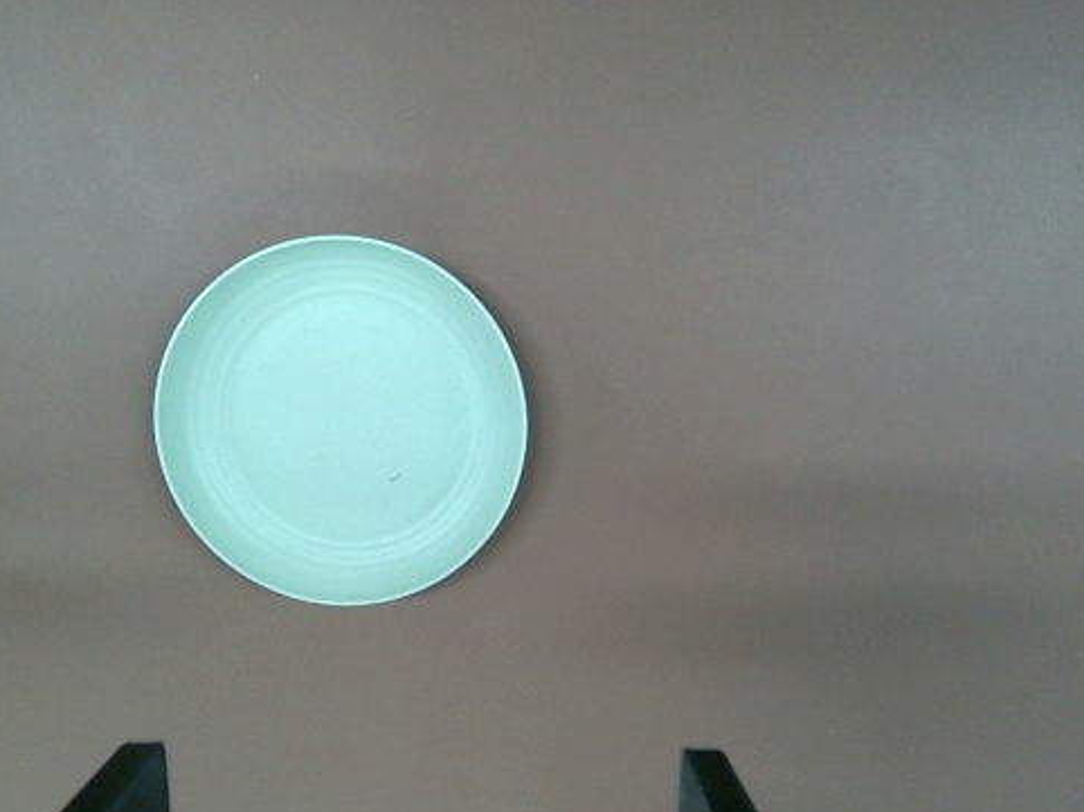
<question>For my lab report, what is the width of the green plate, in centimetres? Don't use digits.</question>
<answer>twenty-three centimetres</answer>
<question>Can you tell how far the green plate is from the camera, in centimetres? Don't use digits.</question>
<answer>fifty-four centimetres</answer>
